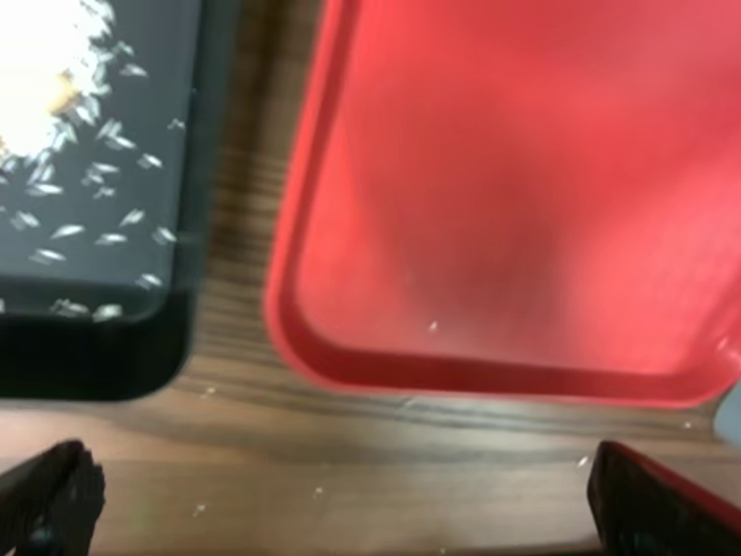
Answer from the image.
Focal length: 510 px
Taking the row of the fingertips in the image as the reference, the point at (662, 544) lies below it.
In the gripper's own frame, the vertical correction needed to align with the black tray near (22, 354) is 2.8 cm down.
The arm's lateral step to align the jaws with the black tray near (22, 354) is 11.3 cm left.
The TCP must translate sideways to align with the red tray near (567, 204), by 10.3 cm right.
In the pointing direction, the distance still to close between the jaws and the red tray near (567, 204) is 15.7 cm.
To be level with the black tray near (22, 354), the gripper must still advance 7.9 cm.
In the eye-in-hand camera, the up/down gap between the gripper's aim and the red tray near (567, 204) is 0.2 cm up.
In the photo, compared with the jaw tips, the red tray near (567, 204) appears higher.
